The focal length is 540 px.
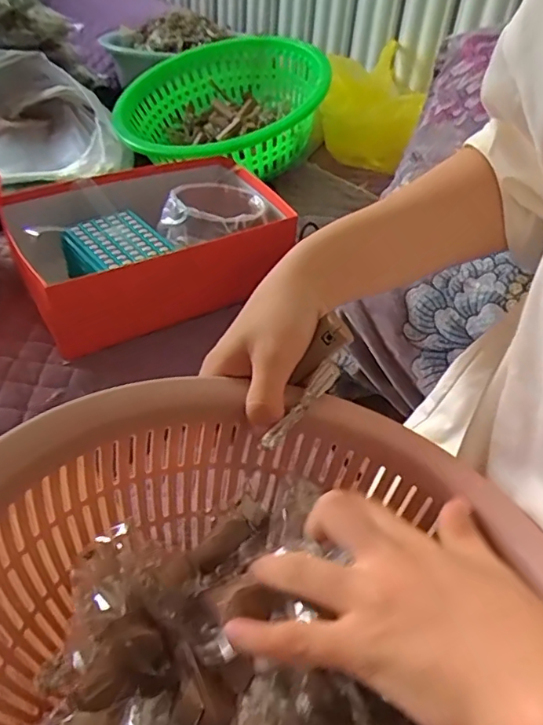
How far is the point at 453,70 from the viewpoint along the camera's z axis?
0.67 meters

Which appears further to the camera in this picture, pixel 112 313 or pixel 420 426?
pixel 112 313

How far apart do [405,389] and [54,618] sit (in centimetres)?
32.2

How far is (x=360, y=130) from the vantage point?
2.891 ft

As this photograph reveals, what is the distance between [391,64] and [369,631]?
117.4 centimetres

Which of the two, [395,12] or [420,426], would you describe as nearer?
[420,426]

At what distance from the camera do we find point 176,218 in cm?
62.1

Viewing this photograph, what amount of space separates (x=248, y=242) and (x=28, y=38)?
0.74 m

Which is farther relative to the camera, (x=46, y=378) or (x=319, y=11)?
(x=319, y=11)

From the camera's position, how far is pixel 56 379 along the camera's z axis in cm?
55.2

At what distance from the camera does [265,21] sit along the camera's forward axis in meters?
1.36

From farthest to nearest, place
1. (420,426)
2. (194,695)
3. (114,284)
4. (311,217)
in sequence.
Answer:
(311,217), (114,284), (420,426), (194,695)

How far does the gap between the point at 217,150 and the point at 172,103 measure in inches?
11.35

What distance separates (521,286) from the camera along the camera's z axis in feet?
1.45

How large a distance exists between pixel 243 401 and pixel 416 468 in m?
0.10

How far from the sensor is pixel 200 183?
0.71m

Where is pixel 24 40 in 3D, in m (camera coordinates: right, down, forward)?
(-0.464, -0.605, 1.013)

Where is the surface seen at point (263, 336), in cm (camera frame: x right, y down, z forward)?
(-0.5, -1.4, 30.5)

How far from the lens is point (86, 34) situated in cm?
122.7

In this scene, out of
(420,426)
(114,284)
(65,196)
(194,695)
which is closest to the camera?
(194,695)

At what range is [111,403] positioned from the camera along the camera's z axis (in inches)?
10.97

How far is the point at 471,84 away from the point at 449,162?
0.32m

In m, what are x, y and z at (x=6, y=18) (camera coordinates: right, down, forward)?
(-0.454, -0.589, 0.923)
